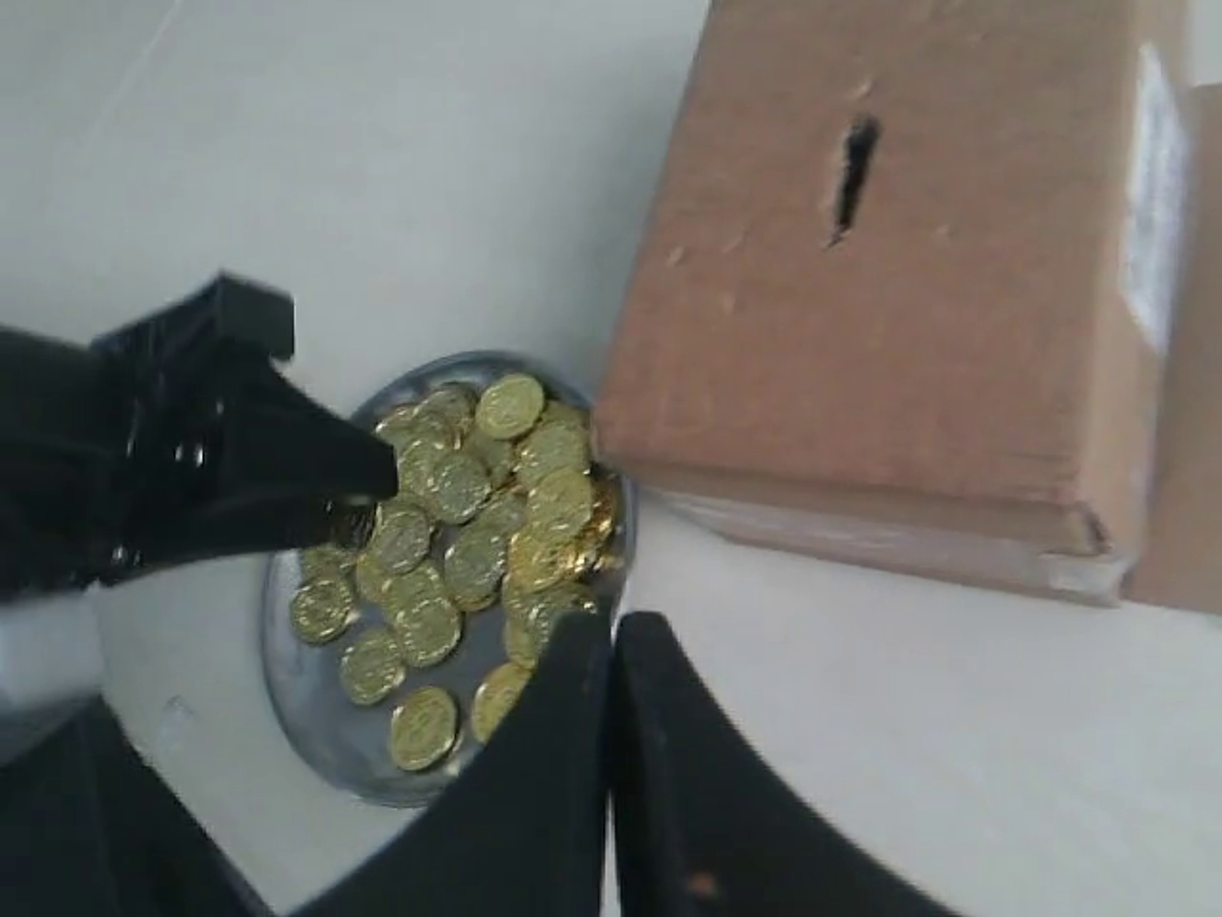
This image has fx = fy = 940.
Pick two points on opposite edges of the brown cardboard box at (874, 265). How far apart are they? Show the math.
True size ≈ 14.6 cm
Endpoints: (648, 235), (1169, 305)
Size in the image = sqrt((1169 - 648)^2 + (305 - 235)^2) = 526 px
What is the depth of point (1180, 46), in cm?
27.8
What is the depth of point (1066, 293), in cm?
22.3
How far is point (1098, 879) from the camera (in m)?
0.262
